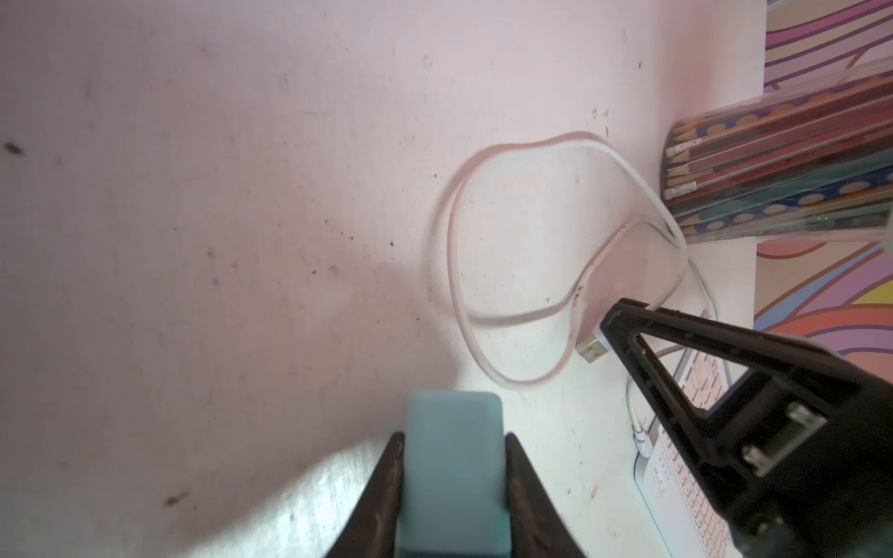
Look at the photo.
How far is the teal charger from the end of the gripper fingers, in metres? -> 0.018
